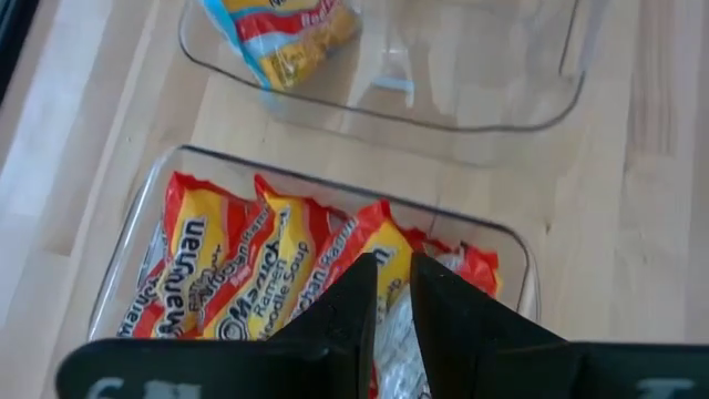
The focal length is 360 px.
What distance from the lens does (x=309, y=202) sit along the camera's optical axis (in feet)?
0.82

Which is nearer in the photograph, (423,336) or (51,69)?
(423,336)

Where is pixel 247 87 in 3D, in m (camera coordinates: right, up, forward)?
(-0.107, 0.113, 0.349)

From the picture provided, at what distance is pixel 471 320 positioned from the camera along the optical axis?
65 mm

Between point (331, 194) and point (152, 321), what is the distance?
0.535ft

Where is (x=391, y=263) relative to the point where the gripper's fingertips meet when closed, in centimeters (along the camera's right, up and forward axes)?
(1.0, -1.7, 10.8)

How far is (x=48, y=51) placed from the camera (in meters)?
0.40

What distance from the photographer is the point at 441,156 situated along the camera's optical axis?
30.5cm

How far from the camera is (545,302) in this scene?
0.27 meters

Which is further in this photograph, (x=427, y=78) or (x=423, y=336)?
(x=427, y=78)

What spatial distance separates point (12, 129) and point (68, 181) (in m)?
0.10

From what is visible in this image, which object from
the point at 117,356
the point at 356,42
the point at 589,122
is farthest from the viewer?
the point at 356,42

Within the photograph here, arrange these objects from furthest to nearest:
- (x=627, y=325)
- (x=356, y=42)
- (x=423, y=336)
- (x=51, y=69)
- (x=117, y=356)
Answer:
(x=51, y=69) → (x=356, y=42) → (x=627, y=325) → (x=423, y=336) → (x=117, y=356)

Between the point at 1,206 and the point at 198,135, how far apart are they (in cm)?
22.7

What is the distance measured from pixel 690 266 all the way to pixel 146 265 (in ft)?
1.26

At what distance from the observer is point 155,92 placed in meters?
0.36

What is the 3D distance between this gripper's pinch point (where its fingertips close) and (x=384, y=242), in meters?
0.10

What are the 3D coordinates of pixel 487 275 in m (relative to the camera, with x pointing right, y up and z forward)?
(0.059, -0.033, 0.162)

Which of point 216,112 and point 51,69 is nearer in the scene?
point 216,112

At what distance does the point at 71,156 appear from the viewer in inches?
14.47

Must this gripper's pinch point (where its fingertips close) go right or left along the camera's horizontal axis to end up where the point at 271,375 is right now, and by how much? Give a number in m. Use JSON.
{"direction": "left", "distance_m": 0.019}

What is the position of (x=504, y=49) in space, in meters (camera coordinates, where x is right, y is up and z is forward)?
(0.129, 0.136, 0.314)

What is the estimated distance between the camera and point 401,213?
0.30 m

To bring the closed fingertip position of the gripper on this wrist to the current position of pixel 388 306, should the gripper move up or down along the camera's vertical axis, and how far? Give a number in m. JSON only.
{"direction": "down", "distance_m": 0.046}

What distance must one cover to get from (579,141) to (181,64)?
1.254ft

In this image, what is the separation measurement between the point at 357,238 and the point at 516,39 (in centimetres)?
24.1

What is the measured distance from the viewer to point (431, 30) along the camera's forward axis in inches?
12.91
